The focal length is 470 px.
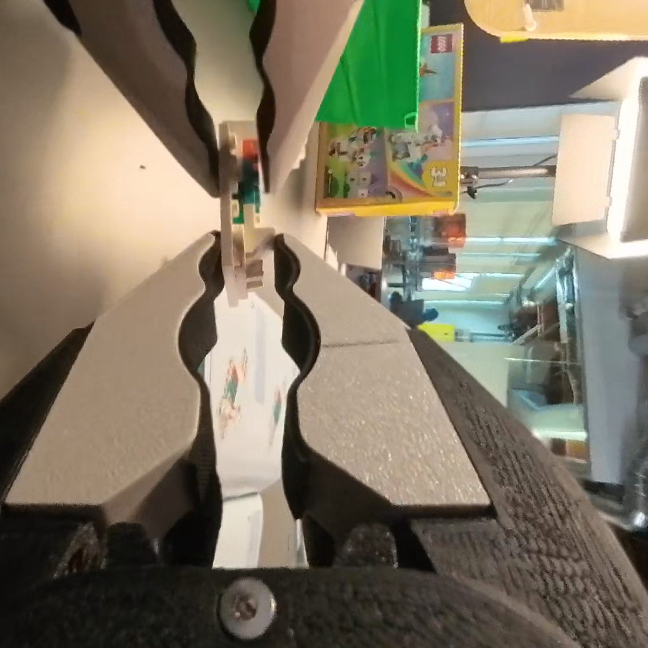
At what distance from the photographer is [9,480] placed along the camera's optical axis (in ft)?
0.207

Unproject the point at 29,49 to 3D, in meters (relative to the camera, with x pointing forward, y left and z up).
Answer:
(0.116, 0.084, 0.079)

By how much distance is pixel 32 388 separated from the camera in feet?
0.251

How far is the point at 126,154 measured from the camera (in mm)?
167

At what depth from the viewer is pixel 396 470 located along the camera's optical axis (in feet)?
0.240

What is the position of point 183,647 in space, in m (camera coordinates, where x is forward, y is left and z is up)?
(0.049, 0.015, -0.032)

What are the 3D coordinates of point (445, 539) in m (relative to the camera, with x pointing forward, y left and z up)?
(0.066, -0.014, -0.027)

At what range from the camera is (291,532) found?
47.1 cm

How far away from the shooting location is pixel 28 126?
0.119 m

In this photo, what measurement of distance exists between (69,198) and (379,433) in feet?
0.402

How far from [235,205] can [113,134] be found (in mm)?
67

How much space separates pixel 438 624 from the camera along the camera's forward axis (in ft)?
0.179

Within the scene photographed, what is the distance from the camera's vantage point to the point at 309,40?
10.6 centimetres

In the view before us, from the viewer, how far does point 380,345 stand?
0.095m
